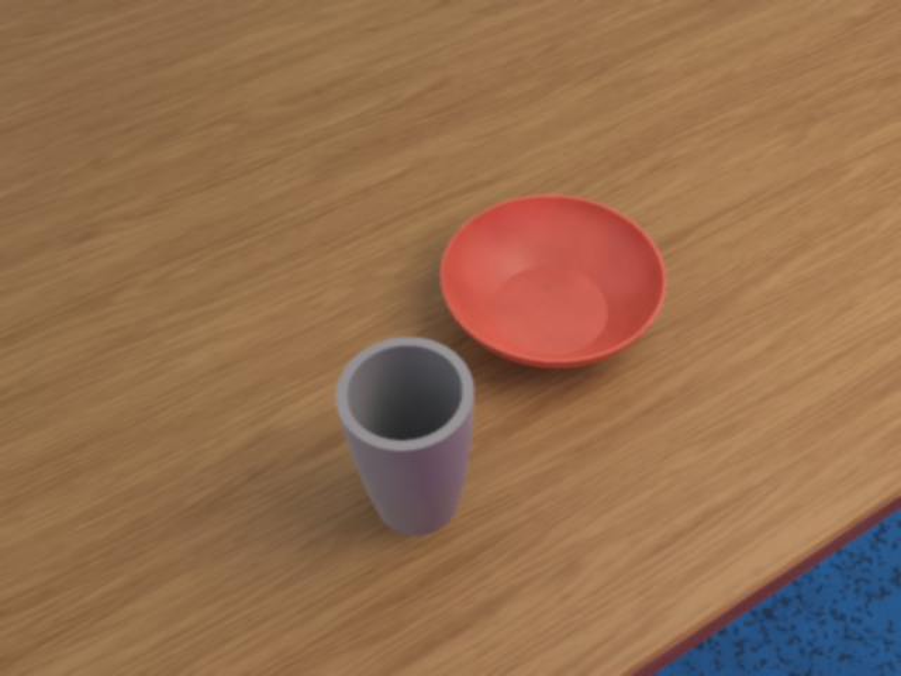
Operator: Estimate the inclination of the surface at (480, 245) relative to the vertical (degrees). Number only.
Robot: 40
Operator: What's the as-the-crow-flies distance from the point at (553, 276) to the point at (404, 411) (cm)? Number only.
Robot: 14.8
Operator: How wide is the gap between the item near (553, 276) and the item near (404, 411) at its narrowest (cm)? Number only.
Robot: 5.1
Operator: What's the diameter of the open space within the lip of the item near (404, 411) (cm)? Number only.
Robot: 4.7
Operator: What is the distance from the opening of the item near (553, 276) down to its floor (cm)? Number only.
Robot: 3.0
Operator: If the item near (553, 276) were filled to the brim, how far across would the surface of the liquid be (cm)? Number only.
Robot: 11.5
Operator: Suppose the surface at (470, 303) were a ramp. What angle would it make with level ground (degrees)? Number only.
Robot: 42
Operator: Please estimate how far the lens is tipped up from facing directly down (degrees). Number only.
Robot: 38
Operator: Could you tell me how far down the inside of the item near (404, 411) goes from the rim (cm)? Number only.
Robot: 8.5
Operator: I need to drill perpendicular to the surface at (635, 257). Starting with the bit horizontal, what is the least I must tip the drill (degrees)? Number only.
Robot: 36
